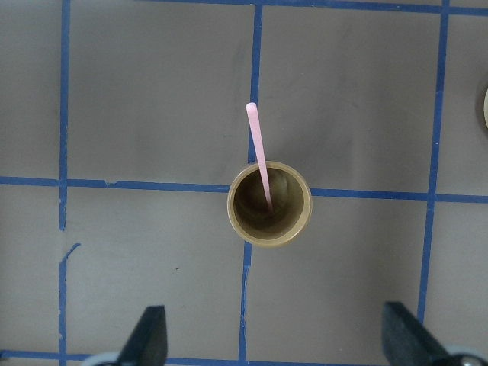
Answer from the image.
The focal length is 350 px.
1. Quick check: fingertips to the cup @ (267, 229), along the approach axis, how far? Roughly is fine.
23 centimeters.
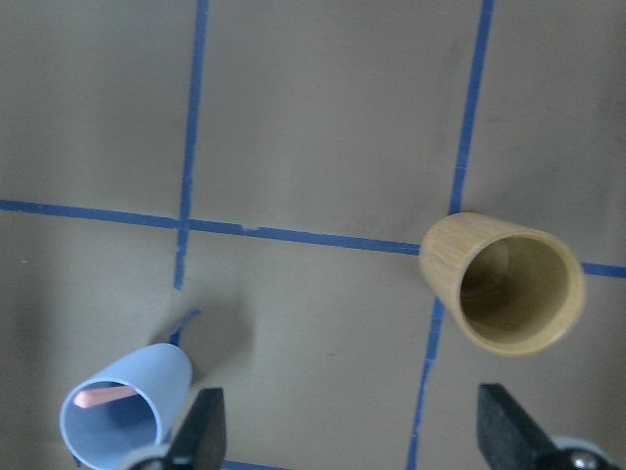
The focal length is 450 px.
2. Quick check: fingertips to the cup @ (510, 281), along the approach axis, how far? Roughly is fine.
22 centimeters.
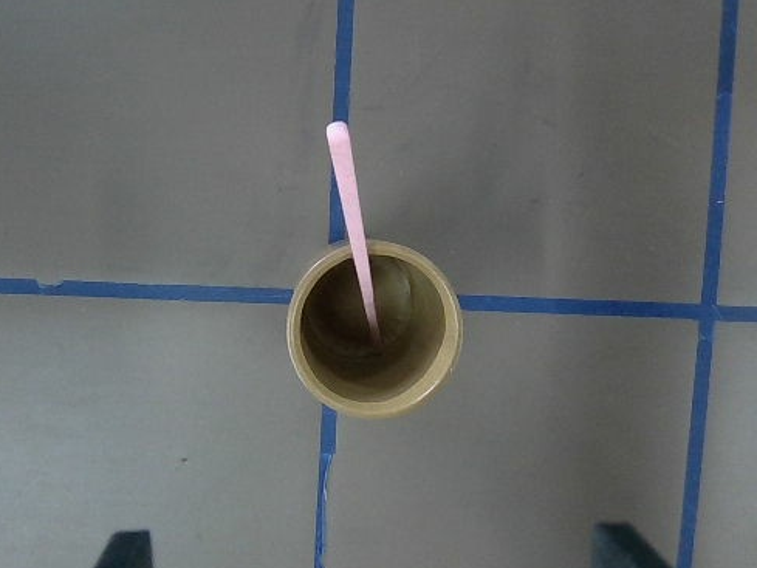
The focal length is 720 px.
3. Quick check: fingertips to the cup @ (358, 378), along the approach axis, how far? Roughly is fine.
23 centimeters.
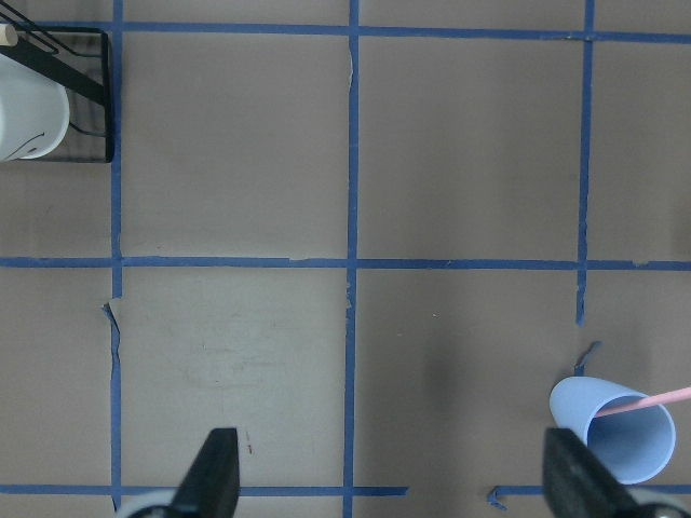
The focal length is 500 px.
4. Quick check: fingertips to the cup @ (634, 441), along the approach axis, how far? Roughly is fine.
29 centimeters.
